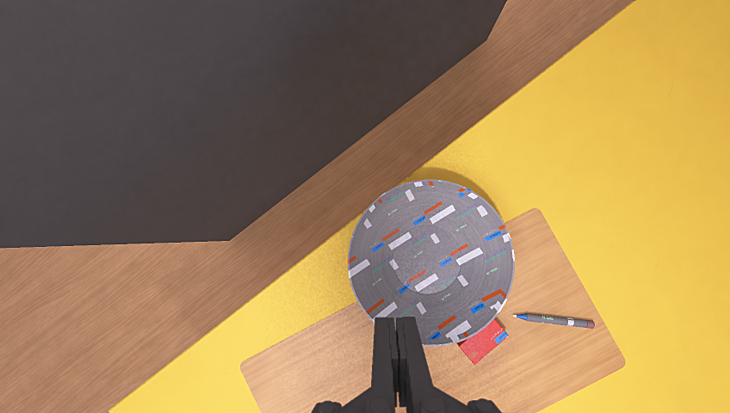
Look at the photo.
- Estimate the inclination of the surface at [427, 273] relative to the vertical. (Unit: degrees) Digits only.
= 90
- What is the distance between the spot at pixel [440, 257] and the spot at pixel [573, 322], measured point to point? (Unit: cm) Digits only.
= 18.6
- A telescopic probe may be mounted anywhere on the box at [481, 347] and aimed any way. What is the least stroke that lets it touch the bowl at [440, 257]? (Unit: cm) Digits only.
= 2.3
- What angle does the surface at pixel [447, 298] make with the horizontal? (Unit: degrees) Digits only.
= 35
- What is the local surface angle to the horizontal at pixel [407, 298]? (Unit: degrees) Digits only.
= 35
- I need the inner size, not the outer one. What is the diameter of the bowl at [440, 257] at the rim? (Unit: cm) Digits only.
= 19.7
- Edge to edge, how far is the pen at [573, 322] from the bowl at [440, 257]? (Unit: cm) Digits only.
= 5.4
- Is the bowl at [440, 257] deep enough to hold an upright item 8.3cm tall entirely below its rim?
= No.
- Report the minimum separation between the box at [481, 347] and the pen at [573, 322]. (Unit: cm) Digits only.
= 2.2
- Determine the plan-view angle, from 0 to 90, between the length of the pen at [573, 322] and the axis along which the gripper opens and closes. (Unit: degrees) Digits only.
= 7
